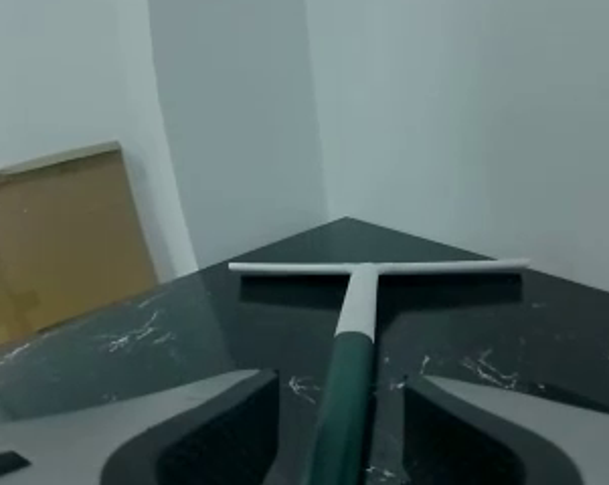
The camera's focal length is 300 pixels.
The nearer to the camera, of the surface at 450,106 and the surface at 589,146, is the surface at 589,146.
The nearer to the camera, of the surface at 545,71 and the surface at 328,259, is the surface at 545,71.
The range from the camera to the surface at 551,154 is 7.2 in.
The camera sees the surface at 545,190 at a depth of 7.8 in.
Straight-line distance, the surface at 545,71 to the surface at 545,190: 3.7 in.
